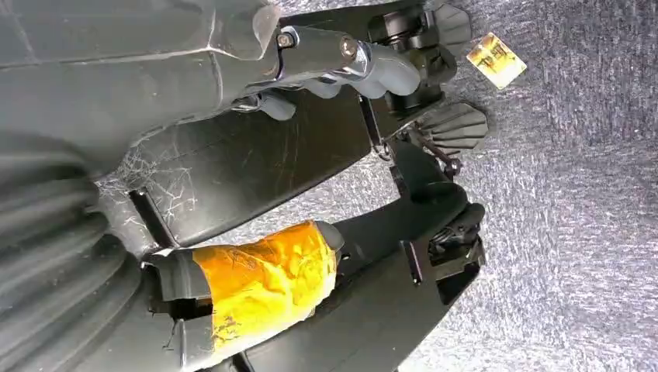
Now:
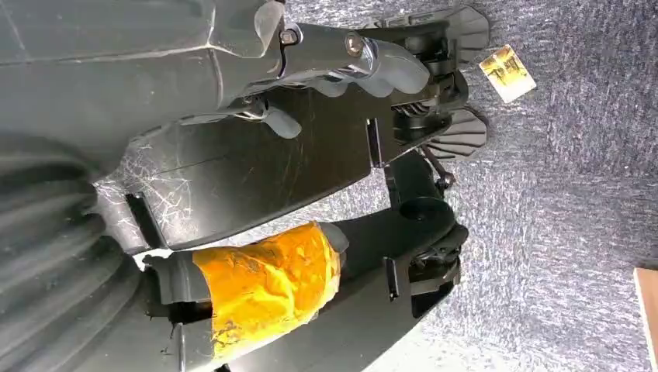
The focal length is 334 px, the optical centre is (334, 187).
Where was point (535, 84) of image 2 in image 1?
[525, 66]
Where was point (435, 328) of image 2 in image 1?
[473, 336]
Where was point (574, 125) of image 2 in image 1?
[573, 99]
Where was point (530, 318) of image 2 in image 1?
[572, 309]
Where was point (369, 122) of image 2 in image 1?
[362, 99]
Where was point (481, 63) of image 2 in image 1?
[468, 55]
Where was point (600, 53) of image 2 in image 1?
[584, 24]
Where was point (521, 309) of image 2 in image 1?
[560, 300]
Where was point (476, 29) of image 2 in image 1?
[456, 24]
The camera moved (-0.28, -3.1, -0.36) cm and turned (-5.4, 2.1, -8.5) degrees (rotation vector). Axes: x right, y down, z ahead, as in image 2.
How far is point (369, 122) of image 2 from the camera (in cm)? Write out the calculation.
Match in image 1: (362, 99)
Lens distortion: small
With the camera's turn undone = (362, 99) rotated by (5.4, -2.1, 8.5) degrees = (366, 69)
Parallax in y = 69 - 122 = -53 px
Pixels from centre = 69 - 187 = -118 px
Depth = (focal length × move down - pixels from centre × move ahead) / parallax = (334 × (-3.1) - (-118) × (-0.36)) / (-53) = (-1035.4 - 42.48) / (-53) = -1077.88 / (-53) = 20.3 cm
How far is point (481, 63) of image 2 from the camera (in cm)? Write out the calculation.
Match in image 1: (468, 55)
Lens distortion: small
With the camera's turn undone = (468, 55) rotated by (5.4, -2.1, 8.5) degrees = (480, 41)
Parallax in y = 41 - 63 = -22 px
Pixels from centre = 41 - 187 = -146 px
Depth = (focal length × move down - pixels from centre × move ahead) / parallax = (334 × (-3.1) - (-146) × (-0.36)) / (-22) = (-1035.4 - 52.56) / (-22) = -1087.96 / (-22) = 49.5 cm
